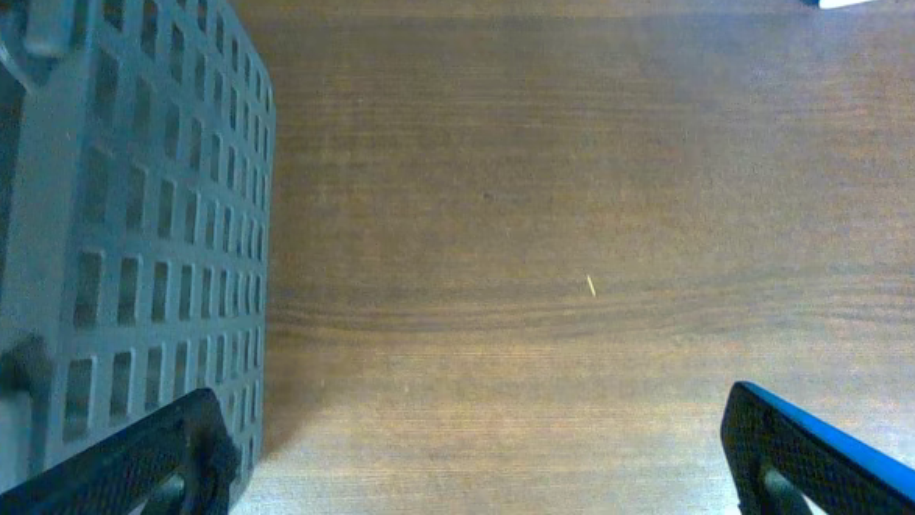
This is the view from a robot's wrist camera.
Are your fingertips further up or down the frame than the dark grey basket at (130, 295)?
down
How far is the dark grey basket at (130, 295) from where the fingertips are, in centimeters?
18
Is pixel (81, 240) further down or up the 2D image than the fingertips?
up
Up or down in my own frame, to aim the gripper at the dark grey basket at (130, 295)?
down
